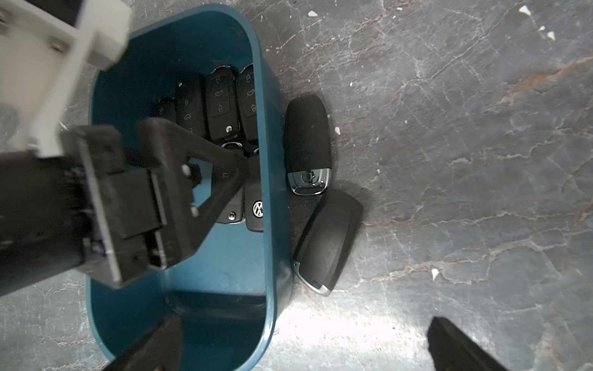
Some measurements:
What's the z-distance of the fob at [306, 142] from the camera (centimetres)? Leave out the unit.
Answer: 20.8
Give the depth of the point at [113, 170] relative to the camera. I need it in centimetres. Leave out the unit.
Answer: 11.5
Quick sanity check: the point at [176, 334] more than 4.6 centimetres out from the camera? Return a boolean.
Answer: true
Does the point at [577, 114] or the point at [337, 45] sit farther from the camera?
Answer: point at [337, 45]
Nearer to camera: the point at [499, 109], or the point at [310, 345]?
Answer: point at [499, 109]
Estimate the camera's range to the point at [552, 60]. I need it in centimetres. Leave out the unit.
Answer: 16.6
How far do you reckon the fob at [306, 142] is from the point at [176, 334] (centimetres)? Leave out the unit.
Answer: 14.9
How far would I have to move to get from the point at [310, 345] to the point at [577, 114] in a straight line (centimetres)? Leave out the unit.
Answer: 24.6
